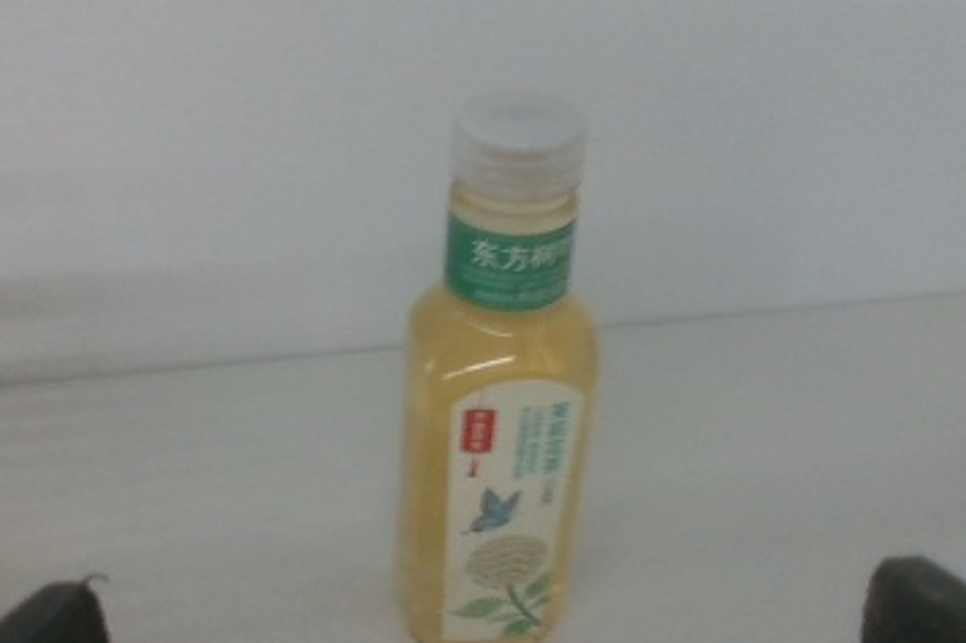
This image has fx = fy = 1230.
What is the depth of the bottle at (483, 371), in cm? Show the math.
Physical span ≈ 6.1 cm
Edge pixels: (409, 367), (596, 378)
Span in pixels = √((596 − 409)² + (378 − 367)²) = 187 px
Depth = focal length × physical span ÷ span in pixels = 1230 × 6.1 ÷ 187 = 40.1 cm
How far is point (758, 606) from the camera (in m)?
0.49
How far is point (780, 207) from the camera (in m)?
0.63
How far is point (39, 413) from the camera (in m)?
0.57
